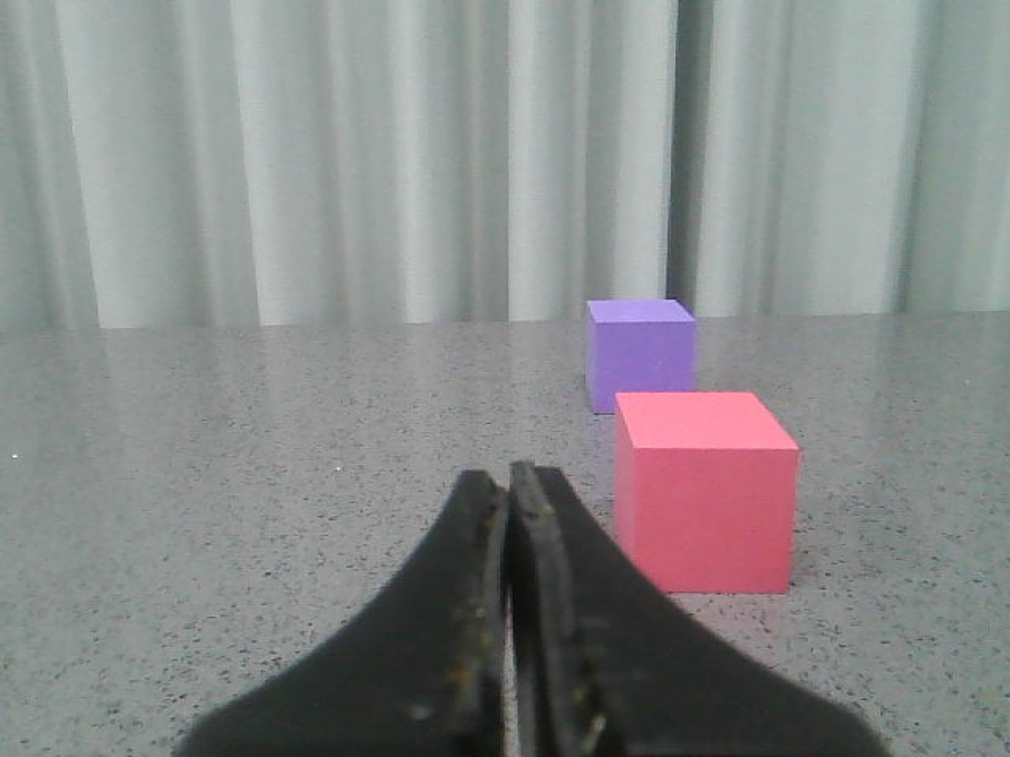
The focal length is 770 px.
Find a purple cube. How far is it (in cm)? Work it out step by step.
Pixel: (639, 339)
Opposite edges: (586, 356), (693, 356)
Span in pixels = 693 − 586 = 107 px
Physical span ≈ 6.6 cm
Distance from the camera = focal length × physical span / span in pixels = 770 × 6.6 / 107 = 47.5 cm
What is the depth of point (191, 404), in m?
0.520
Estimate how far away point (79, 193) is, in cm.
69.1
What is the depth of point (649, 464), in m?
0.286
